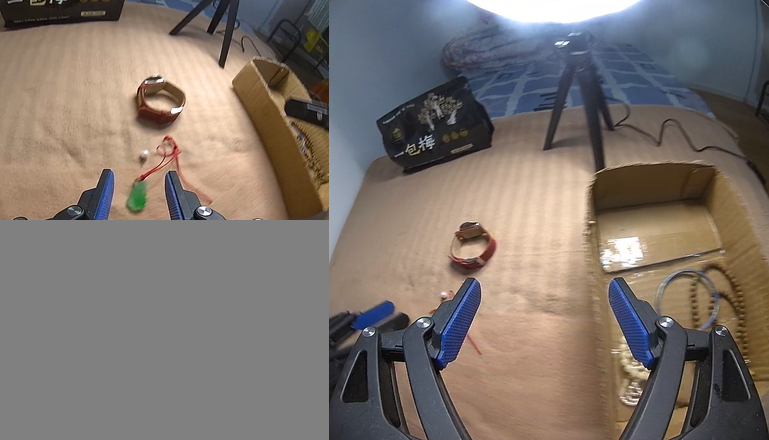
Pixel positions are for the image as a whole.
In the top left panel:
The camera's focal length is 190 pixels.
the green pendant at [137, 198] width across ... 17 mm.
